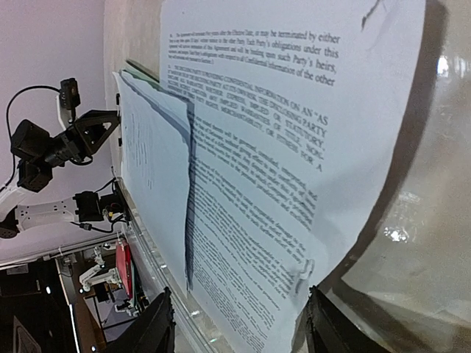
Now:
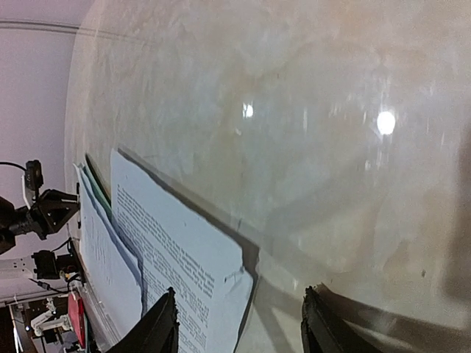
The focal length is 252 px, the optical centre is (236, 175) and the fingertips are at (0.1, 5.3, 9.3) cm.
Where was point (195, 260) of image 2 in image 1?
[298, 29]
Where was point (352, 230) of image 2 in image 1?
out of view
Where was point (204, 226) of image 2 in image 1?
out of view
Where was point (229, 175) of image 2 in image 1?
out of view
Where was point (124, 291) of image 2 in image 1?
[166, 177]
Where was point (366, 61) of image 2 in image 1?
out of view
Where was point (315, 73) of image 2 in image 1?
out of view
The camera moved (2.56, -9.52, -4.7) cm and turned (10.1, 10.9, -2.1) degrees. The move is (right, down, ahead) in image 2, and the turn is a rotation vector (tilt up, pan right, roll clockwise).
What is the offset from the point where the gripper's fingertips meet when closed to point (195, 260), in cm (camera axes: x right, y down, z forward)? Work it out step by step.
Match in image 1: (298, 29)
Lens distortion: too large to triangulate
Depth by eye ≈ 15.0 cm
Right of the camera ≈ -2.6 cm
Down from the camera ≈ 5.3 cm
From the fingertips = (right, down, depth) - fingertips = (-2.6, 5.3, 15.0) - (0.1, 5.3, 9.3) = (-2.7, 0.0, 5.7) cm
Would the fingertips close on that exact spot? no
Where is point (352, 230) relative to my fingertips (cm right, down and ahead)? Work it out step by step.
Match in image 1: out of view, so can't triangulate
Depth by eye ≈ 8.2 cm
Right of the camera ≈ 4.1 cm
Down from the camera ≈ 2.0 cm
From the fingertips = (right, down, depth) - fingertips = (4.1, 2.0, 8.2) - (0.1, 5.3, 9.3) = (4.0, -3.3, -1.1) cm
Would the fingertips close on that exact spot? no
